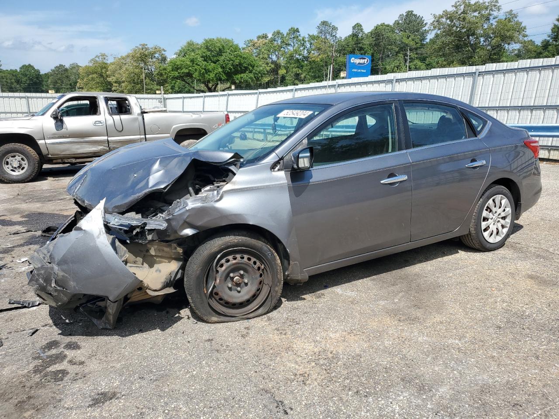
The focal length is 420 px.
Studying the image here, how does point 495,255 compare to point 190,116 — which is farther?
point 190,116

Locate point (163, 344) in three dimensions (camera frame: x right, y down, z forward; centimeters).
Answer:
(-85, 100, 310)

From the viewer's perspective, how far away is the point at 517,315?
3436mm

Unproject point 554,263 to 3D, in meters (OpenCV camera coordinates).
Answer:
(2.94, 0.58, 4.48)

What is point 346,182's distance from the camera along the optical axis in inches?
142

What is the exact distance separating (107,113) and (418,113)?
8.30 metres

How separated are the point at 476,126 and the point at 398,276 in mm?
1860

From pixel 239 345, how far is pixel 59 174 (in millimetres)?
10163

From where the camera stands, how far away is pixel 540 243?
5086mm

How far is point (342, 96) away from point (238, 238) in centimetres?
182

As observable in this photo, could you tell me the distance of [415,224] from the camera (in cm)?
405

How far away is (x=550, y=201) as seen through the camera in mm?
7078

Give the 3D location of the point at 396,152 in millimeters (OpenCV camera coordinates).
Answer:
(1101, -539, 3934)

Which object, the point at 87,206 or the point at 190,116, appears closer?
the point at 87,206

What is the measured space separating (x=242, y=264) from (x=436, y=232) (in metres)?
2.13

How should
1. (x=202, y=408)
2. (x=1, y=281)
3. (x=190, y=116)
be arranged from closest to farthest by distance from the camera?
1. (x=202, y=408)
2. (x=1, y=281)
3. (x=190, y=116)

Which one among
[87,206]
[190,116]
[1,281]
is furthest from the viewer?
[190,116]

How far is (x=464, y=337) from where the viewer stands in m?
3.14

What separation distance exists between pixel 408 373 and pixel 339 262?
1.22 metres

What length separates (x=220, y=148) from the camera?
4.20 m

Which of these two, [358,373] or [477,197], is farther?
[477,197]

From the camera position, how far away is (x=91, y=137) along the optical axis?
1002cm

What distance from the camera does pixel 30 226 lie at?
6102 mm
